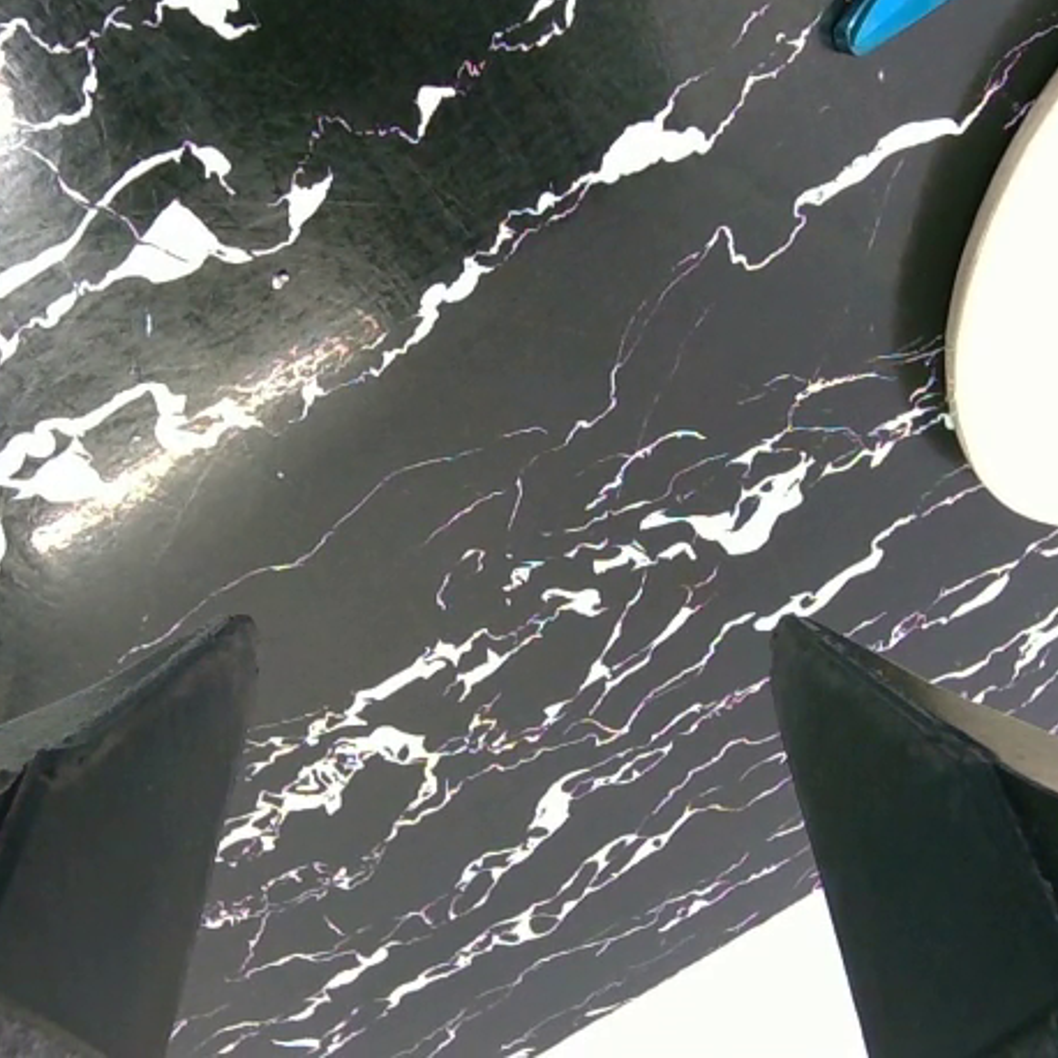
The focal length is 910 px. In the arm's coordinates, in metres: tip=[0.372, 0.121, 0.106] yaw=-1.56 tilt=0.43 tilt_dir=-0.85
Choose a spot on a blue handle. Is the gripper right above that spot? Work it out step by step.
Blue handle: pixel (858, 35)
Spot straight below the gripper: (384, 388)
Offset right in the picture ≈ 0.116 m
Offset up in the picture ≈ 0.074 m
Picture right, in the arm's axes = (cos(yaw), sin(yaw)) = (cos(-1.56), sin(-1.56)) = (0.011, -1.000)
Picture up, in the arm's axes = (-sin(yaw), cos(yaw)) = (1.000, 0.011)
Move = offset right * picture right + offset up * picture up = 0.116 * (0.011, -1.000) + 0.074 * (1.000, 0.011) = (0.075, -0.115) m
Goal = tip + move = (0.372, 0.121) + (0.075, -0.115) = (0.447, 0.006) m
Distance to move = sqrt(0.075^2 + (-0.115)^2) = 0.137 m
Lined up (within 0.02 m)? 0.137 >= 0.02, so no
